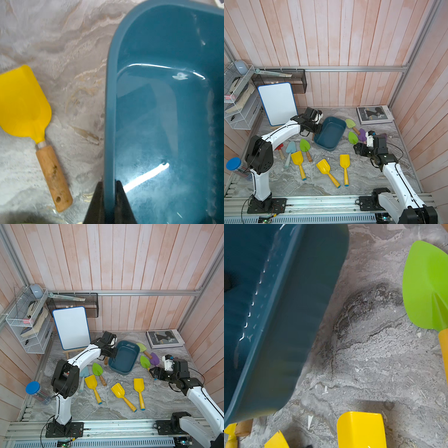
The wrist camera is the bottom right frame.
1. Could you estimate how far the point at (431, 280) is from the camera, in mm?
~216 millimetres.
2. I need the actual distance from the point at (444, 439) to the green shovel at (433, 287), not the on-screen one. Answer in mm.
~157 millimetres.
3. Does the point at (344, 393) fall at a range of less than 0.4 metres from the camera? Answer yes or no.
Yes.
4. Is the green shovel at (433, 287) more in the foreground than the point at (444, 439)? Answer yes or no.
No.
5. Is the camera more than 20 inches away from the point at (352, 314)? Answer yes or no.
No.
